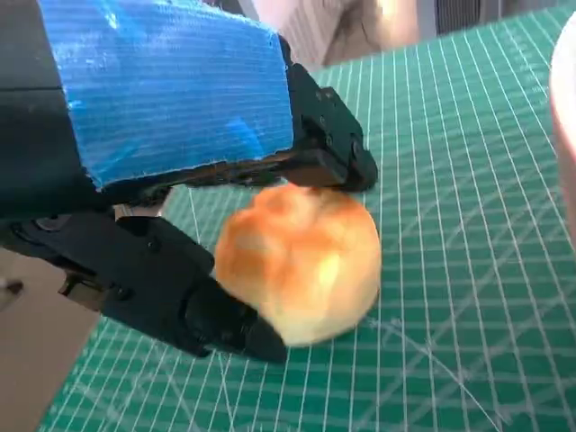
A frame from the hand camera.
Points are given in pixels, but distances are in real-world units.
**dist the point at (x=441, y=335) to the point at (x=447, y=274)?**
2.9 centimetres

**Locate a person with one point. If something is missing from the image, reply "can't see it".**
can't see it

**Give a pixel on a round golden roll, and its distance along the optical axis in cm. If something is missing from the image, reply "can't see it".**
(x=301, y=261), 12.5 centimetres

